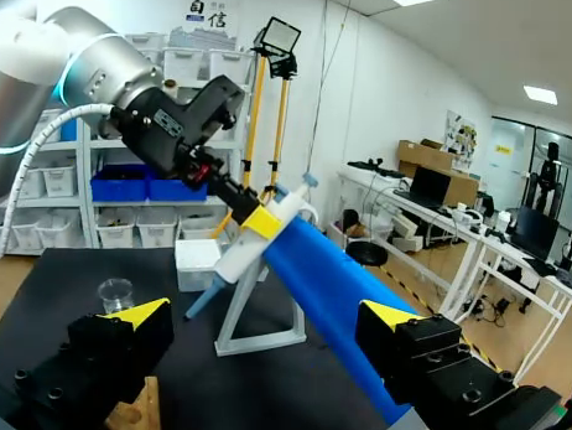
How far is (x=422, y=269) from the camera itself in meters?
2.02

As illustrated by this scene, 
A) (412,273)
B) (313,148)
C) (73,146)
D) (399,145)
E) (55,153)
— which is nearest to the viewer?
(73,146)

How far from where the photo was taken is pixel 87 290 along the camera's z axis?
0.44 metres

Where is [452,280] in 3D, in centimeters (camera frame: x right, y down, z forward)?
(174.0, 67.7, 225.7)

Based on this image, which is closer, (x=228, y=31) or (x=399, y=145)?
(x=228, y=31)

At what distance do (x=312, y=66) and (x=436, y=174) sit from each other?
1.55 m

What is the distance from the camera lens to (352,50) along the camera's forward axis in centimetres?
240.4

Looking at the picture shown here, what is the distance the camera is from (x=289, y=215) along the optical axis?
0.27 metres

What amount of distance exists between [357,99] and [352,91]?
0.383 feet

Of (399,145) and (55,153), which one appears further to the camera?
(399,145)

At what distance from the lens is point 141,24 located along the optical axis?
60.36 inches

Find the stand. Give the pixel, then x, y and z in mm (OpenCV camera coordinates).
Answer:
[261,324], at (-45, 214, 481)

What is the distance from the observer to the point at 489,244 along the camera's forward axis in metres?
1.19

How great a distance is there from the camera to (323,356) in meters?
0.42

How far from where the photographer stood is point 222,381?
1.111ft

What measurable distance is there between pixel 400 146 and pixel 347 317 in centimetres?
319.8

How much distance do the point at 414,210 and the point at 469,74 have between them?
3.46 m

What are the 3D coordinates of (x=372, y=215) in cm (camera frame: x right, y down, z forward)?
(100.0, 0.1, 292.5)
